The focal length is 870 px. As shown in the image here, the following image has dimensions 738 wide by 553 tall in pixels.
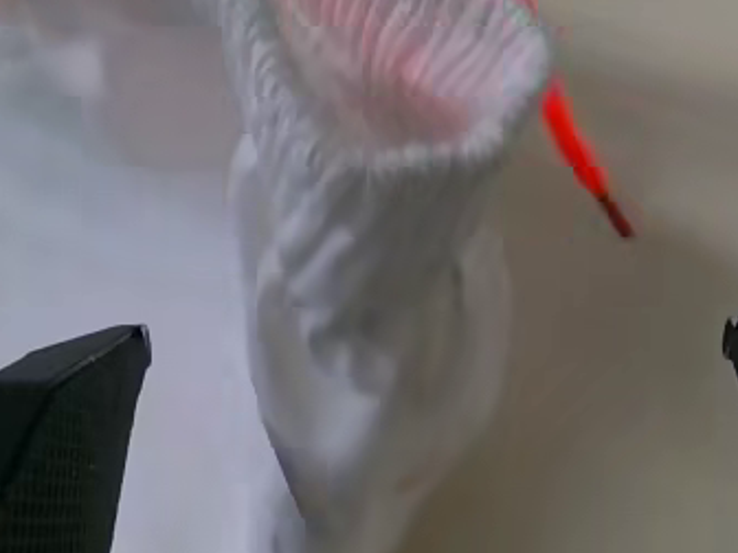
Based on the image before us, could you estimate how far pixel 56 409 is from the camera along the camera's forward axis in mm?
73

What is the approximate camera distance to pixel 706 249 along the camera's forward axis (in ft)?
0.50

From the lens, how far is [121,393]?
0.302ft

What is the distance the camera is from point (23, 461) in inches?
2.57

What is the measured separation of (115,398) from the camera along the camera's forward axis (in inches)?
3.52

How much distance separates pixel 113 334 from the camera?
0.09 metres

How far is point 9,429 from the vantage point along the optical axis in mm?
69

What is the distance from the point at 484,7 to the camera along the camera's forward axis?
0.09 metres

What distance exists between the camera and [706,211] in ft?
0.52
